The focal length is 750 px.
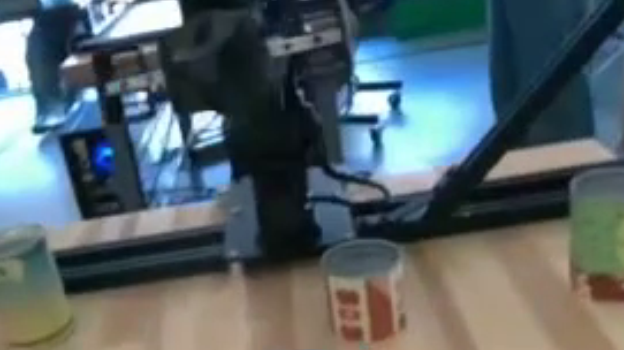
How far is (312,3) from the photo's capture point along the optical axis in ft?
1.788

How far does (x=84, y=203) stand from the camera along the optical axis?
102.15 inches

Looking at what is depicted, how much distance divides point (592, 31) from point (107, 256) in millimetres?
494

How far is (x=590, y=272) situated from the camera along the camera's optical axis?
0.592 meters

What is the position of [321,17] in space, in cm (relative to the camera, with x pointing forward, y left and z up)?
(54.1, -0.4, 10.9)

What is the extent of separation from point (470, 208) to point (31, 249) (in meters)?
0.407

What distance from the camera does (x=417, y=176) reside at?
83.7 cm

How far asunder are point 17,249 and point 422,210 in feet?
1.218

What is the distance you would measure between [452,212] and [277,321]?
8.26 inches

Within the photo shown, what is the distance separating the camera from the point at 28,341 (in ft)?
2.051

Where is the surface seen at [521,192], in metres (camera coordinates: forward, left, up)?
(0.750, -0.198, -0.019)

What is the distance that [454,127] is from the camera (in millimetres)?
3321

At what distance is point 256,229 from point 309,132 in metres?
0.116

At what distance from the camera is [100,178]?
8.337 feet

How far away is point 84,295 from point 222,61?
333 mm

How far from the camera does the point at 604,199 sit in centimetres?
57.1

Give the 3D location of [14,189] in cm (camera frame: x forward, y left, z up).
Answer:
(349.0, 144.4, -6.8)

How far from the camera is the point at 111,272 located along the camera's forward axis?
713 millimetres
